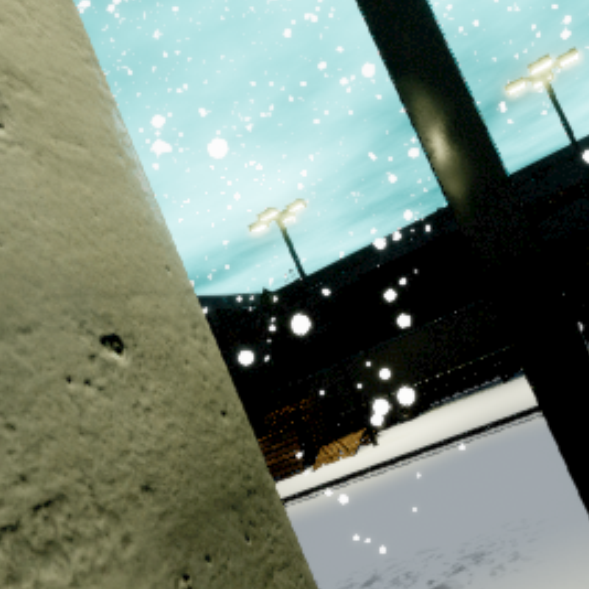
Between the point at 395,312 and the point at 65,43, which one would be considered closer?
the point at 65,43

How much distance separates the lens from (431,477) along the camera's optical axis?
58.1ft

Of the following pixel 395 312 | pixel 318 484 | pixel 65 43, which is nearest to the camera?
pixel 65 43

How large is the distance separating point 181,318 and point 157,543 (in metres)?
0.58

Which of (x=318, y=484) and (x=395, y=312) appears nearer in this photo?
(x=318, y=484)

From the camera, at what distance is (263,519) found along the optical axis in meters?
1.59

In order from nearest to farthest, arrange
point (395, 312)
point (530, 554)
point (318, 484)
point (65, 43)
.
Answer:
point (65, 43), point (530, 554), point (318, 484), point (395, 312)

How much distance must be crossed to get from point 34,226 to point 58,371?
30 centimetres

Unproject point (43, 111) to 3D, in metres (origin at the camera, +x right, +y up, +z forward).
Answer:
(-0.54, 0.39, 1.53)

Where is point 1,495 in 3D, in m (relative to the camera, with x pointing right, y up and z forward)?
(-0.42, -0.29, 1.00)

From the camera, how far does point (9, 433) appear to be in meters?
1.06

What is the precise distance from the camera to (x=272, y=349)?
164 ft

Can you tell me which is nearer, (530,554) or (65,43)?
(65,43)

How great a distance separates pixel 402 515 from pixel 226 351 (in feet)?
96.0

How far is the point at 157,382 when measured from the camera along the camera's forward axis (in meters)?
1.46

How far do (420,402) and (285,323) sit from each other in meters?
21.4

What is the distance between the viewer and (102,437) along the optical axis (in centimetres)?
124

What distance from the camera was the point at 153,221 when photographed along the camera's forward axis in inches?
68.9

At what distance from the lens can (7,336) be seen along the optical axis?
1148 millimetres

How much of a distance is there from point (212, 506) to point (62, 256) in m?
0.59

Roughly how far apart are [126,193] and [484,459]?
55.2ft

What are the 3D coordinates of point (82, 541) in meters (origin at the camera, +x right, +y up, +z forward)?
(-0.34, -0.39, 1.09)

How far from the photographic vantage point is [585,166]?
23982 millimetres
